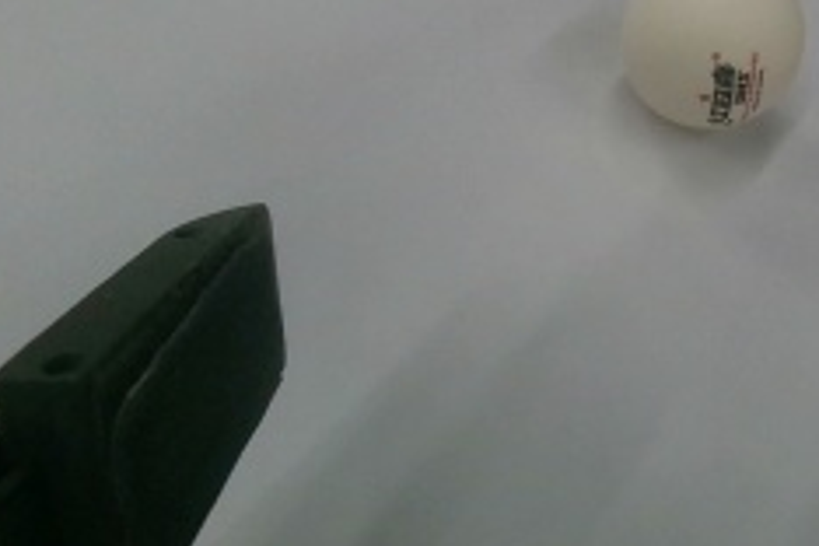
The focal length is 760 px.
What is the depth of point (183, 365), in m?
0.067
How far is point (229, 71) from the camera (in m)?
0.174
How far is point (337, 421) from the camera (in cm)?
12.9
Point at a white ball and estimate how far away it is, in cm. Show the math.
Position in the image: (712, 19)
Opposite edges: (624, 38), (803, 38)
Size in pixels = 803 − 624 = 179 px
Physical size ≈ 3.7 cm
Depth = focal length × physical size / size in pixels = 760 × 3.7 / 179 = 15.7 cm
